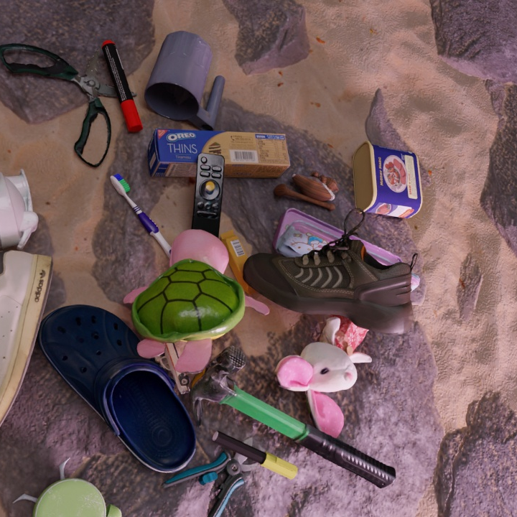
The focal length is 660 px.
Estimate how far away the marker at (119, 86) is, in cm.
97.4
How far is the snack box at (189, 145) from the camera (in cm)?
98.0
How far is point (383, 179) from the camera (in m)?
1.040
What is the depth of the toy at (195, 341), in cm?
82.4
